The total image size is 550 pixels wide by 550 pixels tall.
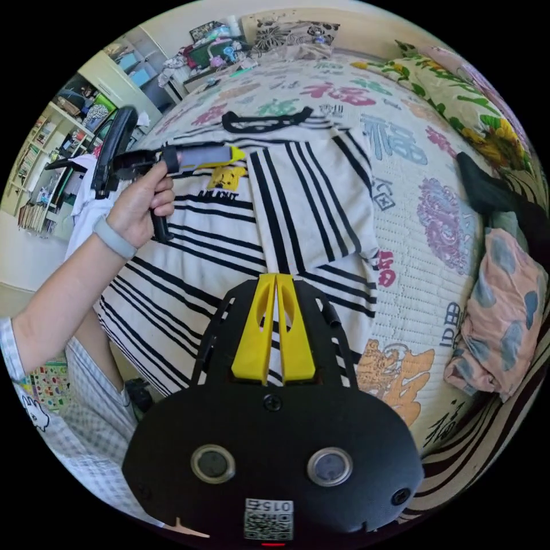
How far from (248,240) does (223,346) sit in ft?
0.450

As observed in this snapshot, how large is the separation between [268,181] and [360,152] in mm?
137

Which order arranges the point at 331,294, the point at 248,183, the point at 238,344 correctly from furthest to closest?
the point at 248,183
the point at 331,294
the point at 238,344

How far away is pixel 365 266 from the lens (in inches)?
5.99

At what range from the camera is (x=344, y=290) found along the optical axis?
154 millimetres

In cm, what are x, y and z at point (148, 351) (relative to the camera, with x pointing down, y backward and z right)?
(11.5, -19.6, -19.8)

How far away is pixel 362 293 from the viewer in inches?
5.89

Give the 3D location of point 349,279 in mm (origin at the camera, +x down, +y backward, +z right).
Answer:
(0, -154, 79)

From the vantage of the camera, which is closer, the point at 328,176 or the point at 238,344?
the point at 238,344

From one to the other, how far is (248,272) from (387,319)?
0.518 ft

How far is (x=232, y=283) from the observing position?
0.179 metres

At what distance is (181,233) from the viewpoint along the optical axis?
0.206 m

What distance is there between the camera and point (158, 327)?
7.68 inches

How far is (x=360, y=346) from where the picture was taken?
14.3 centimetres

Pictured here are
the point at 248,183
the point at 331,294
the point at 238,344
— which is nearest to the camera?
the point at 238,344

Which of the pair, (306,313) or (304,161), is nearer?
(306,313)

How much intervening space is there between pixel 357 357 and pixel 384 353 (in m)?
0.033

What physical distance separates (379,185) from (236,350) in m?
0.235

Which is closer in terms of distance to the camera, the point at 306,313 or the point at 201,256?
the point at 306,313

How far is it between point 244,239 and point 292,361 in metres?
0.151

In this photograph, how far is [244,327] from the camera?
0.250ft

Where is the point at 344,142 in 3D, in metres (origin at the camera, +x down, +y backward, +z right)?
(-0.198, -0.169, 0.104)

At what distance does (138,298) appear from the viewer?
0.696 ft
